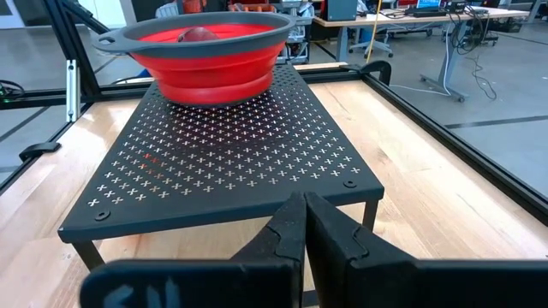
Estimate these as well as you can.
How much is the distance from the spot at column 422, row 115 to the spot at column 312, row 93? [cm] Reply in plain English.
The distance from the spot at column 422, row 115 to the spot at column 312, row 93 is 32.9 cm.
the spot at column 359, row 58 or the spot at column 255, row 241 nearer to camera
Reply in plain English.
Of the two, the spot at column 359, row 58 and the spot at column 255, row 241, the one nearest the camera is the spot at column 255, row 241.
Pick the farther one: the spot at column 504, row 97 or the spot at column 422, row 115. Reply in plain English.
Of the pair the spot at column 504, row 97 and the spot at column 422, row 115, the one farther out is the spot at column 504, row 97.
If I'm looking through this camera, how far away is the spot at column 312, row 93? [cm] Reply in plain English.
The spot at column 312, row 93 lies at roughly 33.9 cm from the camera.
Could you estimate how far the spot at column 32, row 80 is from the camera? [cm] Reply in plain English.
The spot at column 32, row 80 appears at a camera distance of 315.3 cm.
Could you estimate how far the spot at column 243, row 158 is from the camera? [cm] Reply in plain English.
From where the picture was taken, the spot at column 243, row 158 is about 23.1 cm away.
How far is the spot at column 32, row 80 to the spot at column 255, row 241? [cm] Reply in plain English.
A string stretched from the spot at column 32, row 80 to the spot at column 255, row 241 would measure 426.5 cm.
